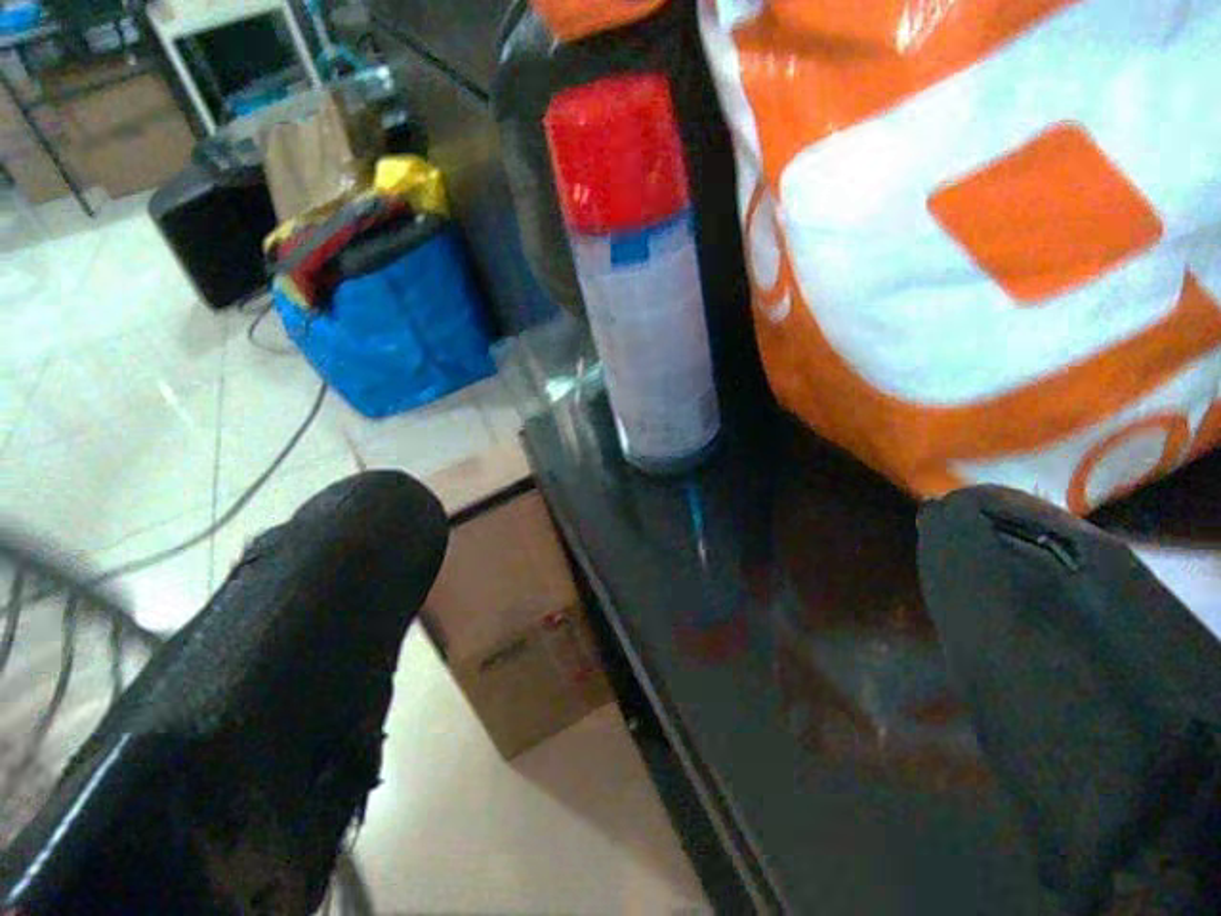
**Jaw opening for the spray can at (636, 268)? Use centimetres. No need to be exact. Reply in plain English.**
Side to side, the width of the spray can at (636, 268) is about 6 centimetres.

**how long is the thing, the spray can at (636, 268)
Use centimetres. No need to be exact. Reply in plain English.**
Taking its longest dimension, the spray can at (636, 268) measures about 19 centimetres.

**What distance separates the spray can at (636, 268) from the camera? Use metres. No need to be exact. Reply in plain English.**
The estimated depth of the spray can at (636, 268) from the camera is 0.35 metres.

